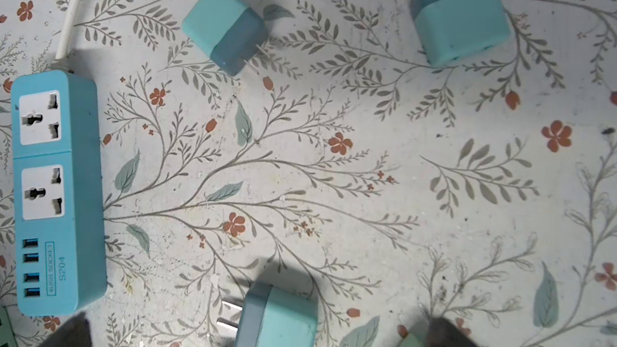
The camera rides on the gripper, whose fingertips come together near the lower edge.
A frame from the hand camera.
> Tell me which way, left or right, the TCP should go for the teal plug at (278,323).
right
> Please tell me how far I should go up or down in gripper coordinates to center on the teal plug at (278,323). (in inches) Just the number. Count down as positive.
4
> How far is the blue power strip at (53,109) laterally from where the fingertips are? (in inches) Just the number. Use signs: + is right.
-6
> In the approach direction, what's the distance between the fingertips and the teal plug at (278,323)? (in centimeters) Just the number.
8
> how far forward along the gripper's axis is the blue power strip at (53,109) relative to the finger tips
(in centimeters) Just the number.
17
